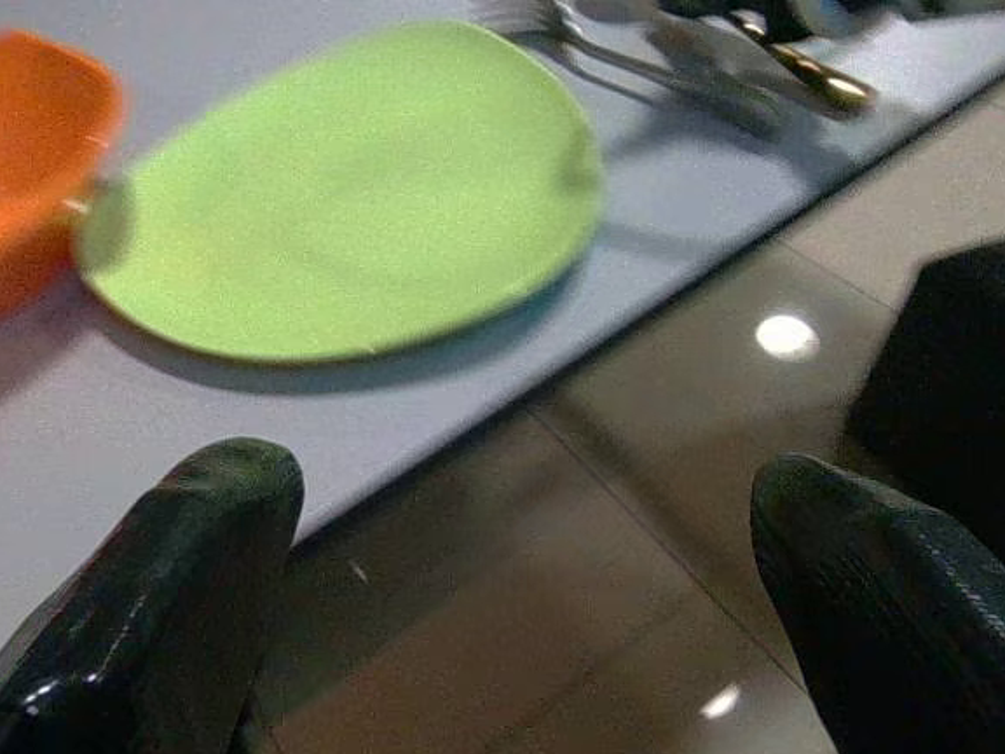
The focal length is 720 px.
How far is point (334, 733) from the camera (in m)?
0.831
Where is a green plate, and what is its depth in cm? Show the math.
Location: (396, 187)
Edges: (121, 314), (577, 107)
Apparent size = √((577 − 121)² + (314 − 107)²) = 501 px
Actual size ≈ 20.9 cm
Distance from the camera = focal length × actual size ÷ apparent size = 720 × 20.9 ÷ 501 = 30.0 cm
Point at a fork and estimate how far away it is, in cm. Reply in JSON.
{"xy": [733, 100], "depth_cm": 30.7}
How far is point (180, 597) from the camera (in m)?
0.065
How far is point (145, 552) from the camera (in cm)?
6.7
